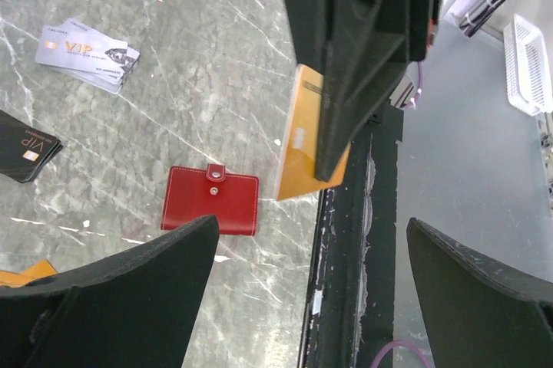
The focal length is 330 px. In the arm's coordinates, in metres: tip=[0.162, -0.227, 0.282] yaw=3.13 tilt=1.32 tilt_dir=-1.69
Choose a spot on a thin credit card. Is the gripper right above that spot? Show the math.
Thin credit card: at (73, 50)
Going straight down, the gripper lands at: (228, 287)
Error right in the picture ≈ -0.216 m
Error up in the picture ≈ 0.257 m
Picture right, in the arm's axes = (cos(yaw), sin(yaw)) = (cos(3.13), sin(3.13)) = (-1.000, 0.012)
Picture up, in the arm's axes = (-sin(yaw), cos(yaw)) = (-0.012, -1.000)
Move = error right × picture right + error up × picture up = -0.216 × (-1.000, 0.012) + 0.257 × (-0.012, -1.000) = (0.213, -0.260) m
Target = tip + move = (0.162, -0.227) + (0.213, -0.260) = (0.375, -0.487) m
Distance to move = √(0.213² + (-0.260)²) = 0.336 m
Lined up (within 0.02 m)? 0.336 ≥ 0.02, so no
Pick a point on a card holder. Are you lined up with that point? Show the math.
Card holder: at (216, 192)
Going straight down, the gripper lands at: (228, 287)
Error right in the picture ≈ -0.030 m
Error up in the picture ≈ 0.106 m
Picture right, in the arm's axes = (cos(yaw), sin(yaw)) = (cos(3.13), sin(3.13)) = (-1.000, 0.012)
Picture up, in the arm's axes = (-sin(yaw), cos(yaw)) = (-0.012, -1.000)
Move = error right × picture right + error up × picture up = -0.030 × (-1.000, 0.012) + 0.106 × (-0.012, -1.000) = (0.029, -0.106) m
Target = tip + move = (0.162, -0.227) + (0.029, -0.106) = (0.191, -0.333) m
Distance to move = √(0.029² + (-0.106)²) = 0.110 m
Lined up (within 0.02 m)? 0.110 ≥ 0.02, so no
